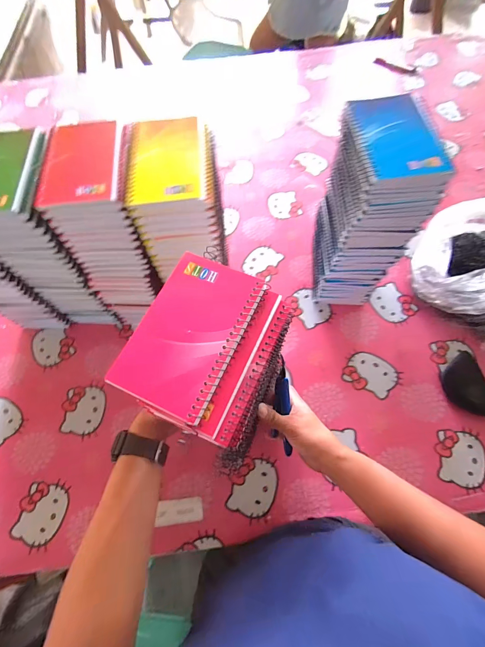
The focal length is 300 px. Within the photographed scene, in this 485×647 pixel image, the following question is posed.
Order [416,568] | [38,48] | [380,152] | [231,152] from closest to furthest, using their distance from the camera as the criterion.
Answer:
[416,568], [380,152], [231,152], [38,48]

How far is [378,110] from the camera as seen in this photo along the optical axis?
0.33m

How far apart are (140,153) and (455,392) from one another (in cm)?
57.0

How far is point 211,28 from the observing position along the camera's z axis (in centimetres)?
179.2

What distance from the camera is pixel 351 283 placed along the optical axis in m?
0.49

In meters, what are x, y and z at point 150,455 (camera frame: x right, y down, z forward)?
(-0.111, 0.158, 0.359)

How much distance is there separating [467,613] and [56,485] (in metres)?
0.52

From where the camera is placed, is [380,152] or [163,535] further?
[163,535]

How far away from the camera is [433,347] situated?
0.53m

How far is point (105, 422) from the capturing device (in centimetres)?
49.8

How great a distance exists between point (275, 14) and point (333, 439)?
1880mm

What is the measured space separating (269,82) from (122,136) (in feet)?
2.80

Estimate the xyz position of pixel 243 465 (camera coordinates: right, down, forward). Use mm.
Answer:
(2, 221, 463)

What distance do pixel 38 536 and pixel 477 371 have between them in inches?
28.25

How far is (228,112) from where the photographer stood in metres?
0.82

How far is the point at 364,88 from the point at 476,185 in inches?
16.84

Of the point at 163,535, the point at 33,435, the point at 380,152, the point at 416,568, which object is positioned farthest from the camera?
the point at 33,435

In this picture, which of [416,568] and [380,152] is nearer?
[416,568]

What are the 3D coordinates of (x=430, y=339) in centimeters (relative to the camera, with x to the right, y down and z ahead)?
(33.4, 2.8, 53.0)

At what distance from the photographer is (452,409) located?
1.580ft

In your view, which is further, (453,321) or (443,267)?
(453,321)

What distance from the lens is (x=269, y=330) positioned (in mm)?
259

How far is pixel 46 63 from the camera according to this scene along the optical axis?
188.6 cm
